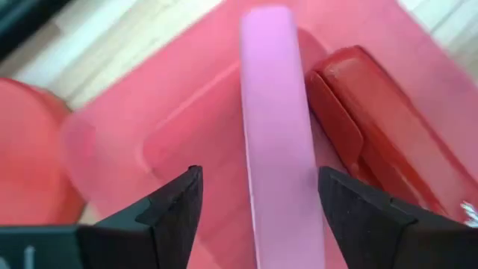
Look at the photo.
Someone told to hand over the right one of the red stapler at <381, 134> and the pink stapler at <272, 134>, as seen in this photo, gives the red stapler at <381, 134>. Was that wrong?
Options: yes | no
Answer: no
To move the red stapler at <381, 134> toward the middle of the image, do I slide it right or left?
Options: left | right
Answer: left
